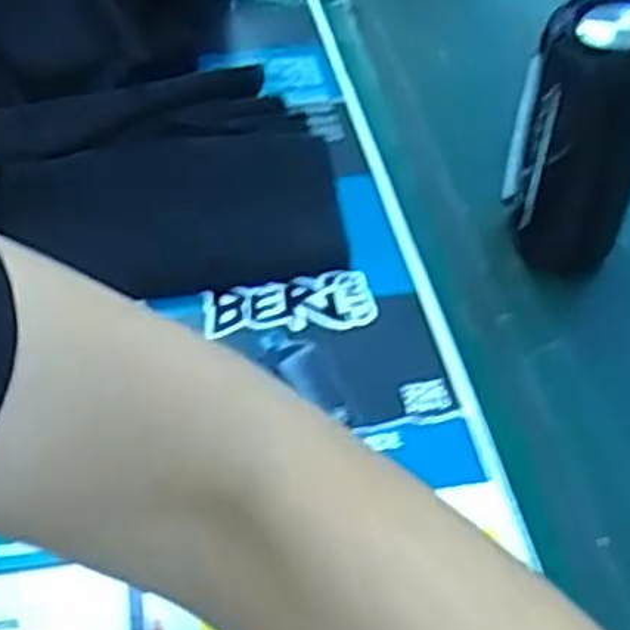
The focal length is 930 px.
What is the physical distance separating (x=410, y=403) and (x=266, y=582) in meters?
0.188

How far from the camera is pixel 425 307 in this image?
18.52 inches

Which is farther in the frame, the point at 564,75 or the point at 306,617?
the point at 564,75

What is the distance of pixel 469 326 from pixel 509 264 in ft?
0.190

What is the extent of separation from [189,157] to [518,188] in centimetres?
17.6

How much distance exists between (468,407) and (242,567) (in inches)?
7.70

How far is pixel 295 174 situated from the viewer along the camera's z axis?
0.491 metres

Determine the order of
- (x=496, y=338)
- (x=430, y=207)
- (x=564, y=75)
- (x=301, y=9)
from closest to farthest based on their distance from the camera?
(x=564, y=75), (x=496, y=338), (x=430, y=207), (x=301, y=9)

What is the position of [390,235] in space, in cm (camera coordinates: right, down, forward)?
(4.1, -4.4, 50.9)

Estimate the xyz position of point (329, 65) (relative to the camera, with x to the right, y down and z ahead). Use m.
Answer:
(0.010, -0.162, 0.597)

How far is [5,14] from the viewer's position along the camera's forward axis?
0.459 m

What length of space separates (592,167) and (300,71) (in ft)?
0.697

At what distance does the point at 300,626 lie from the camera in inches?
10.25

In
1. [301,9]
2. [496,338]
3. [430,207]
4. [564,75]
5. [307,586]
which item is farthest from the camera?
[301,9]

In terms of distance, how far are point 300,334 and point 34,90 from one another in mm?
187

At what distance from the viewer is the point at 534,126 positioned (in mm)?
467

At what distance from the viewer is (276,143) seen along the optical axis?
19.45 inches

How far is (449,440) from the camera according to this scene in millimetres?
425

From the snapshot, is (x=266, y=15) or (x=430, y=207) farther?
(x=266, y=15)

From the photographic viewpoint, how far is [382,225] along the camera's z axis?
50.9 cm

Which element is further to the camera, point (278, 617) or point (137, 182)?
point (137, 182)

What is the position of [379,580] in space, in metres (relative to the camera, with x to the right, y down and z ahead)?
(0.017, 0.071, 0.258)

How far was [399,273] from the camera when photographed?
48.4 centimetres
